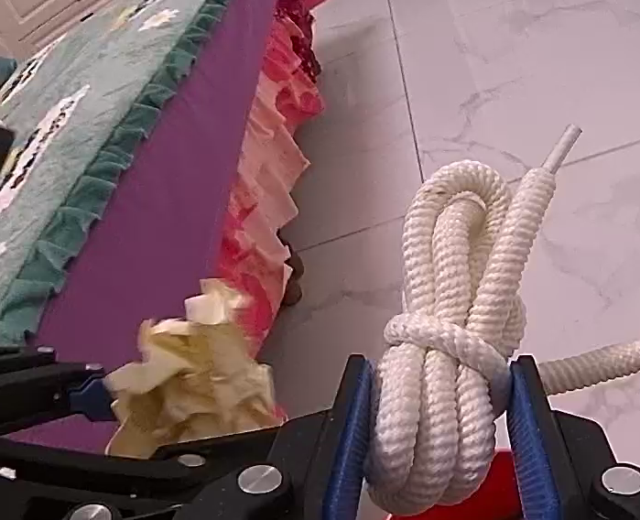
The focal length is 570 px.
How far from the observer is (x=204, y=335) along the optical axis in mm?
173

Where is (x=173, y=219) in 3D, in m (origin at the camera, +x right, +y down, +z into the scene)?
(-0.165, -0.044, 0.618)

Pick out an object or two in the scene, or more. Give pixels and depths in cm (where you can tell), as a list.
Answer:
- knotted white rope (449,344)
- bed (141,89): 66.8 cm

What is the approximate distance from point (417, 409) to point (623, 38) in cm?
137.5

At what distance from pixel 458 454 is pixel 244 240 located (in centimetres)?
65.9

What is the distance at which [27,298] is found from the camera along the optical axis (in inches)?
16.35

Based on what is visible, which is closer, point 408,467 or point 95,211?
point 408,467

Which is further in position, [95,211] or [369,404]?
[95,211]

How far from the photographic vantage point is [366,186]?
117.3 cm

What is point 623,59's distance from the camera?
109.4 centimetres

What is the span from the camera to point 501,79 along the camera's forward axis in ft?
4.033

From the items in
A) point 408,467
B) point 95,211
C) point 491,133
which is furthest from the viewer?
point 491,133

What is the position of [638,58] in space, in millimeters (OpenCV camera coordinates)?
(707, -461, 1074)

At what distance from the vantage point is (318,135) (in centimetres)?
139.4

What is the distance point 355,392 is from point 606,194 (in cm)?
91.7

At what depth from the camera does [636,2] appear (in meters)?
1.227

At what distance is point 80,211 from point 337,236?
2.176 ft

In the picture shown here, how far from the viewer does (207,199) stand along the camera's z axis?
0.697 m
